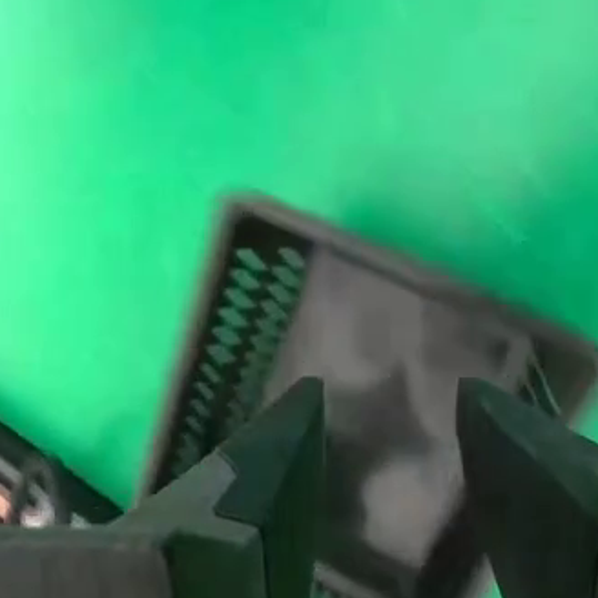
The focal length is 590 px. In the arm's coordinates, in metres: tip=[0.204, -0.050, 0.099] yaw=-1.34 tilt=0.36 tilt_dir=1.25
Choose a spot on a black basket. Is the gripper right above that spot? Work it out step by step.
Black basket: at (350, 316)
Where the gripper would land: (456, 314)
Offset right in the picture ≈ -0.038 m
Offset up in the picture ≈ -0.003 m
Picture right, in the arm's axes = (cos(yaw), sin(yaw)) = (cos(-1.34), sin(-1.34)) = (0.229, -0.973)
Picture up, in the arm's axes = (-sin(yaw), cos(yaw)) = (0.973, 0.229)
Move = offset right × picture right + offset up × picture up = -0.038 × (0.229, -0.973) + (-0.003) × (0.973, 0.229) = (-0.012, 0.036) m
Goal = tip + move = (0.204, -0.050) + (-0.012, 0.036) = (0.192, -0.014) m
Length of the move = √((-0.012)² + 0.036²) = 0.038 m
Lined up (within 0.02 m)? 0.038 ≥ 0.02, so no
